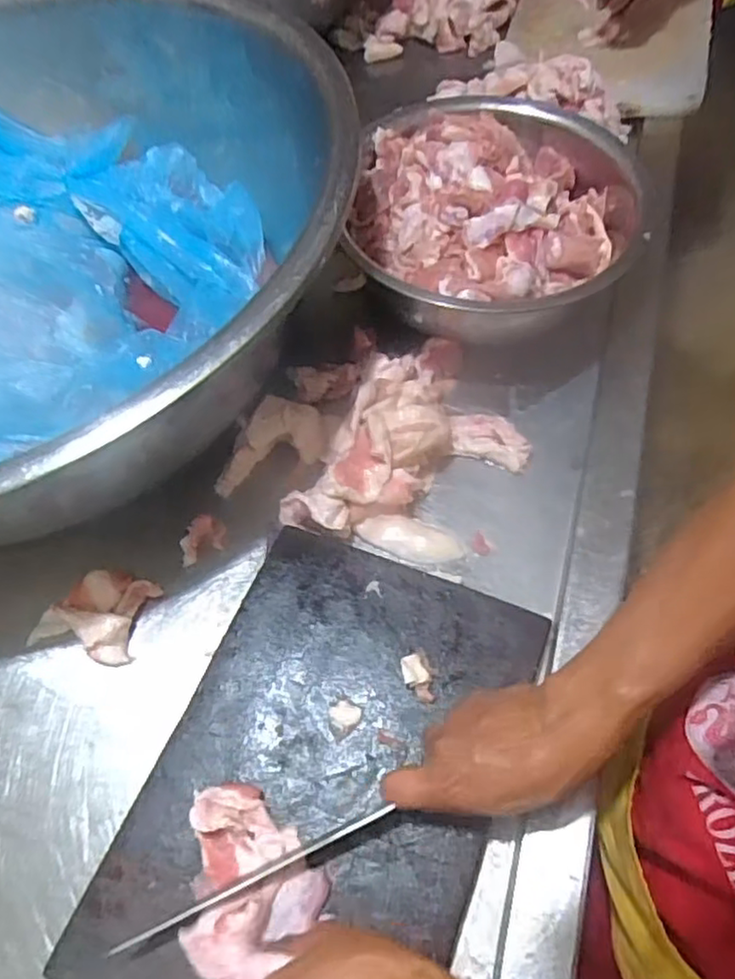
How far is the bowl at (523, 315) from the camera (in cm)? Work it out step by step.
Edges: (344, 229), (649, 227)
Real size ≈ 33.6 cm
Apparent size = sqrt((649 - 344)^2 + (229 - 227)^2) = 305 px
Focal length ≈ 660 px
Depth = focal length * real size / apparent size = 660 * 33.6 / 305 = 72.7 cm
